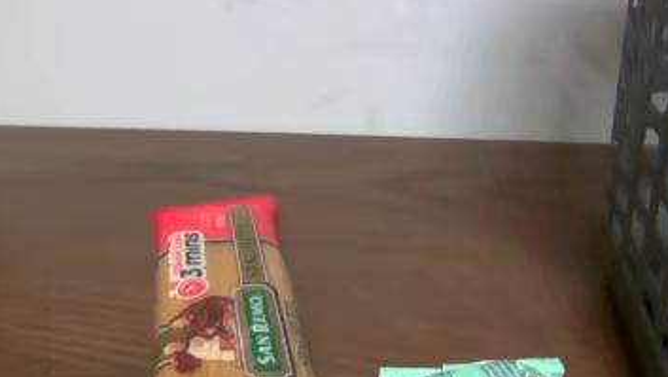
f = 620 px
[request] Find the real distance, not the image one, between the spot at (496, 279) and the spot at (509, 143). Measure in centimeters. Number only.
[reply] 22.5
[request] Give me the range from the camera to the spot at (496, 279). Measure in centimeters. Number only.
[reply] 42.1
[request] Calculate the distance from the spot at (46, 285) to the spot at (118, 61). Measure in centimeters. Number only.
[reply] 29.7
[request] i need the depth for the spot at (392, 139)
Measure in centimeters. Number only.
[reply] 62.6
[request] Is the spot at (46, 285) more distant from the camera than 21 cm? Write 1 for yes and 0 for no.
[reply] 1
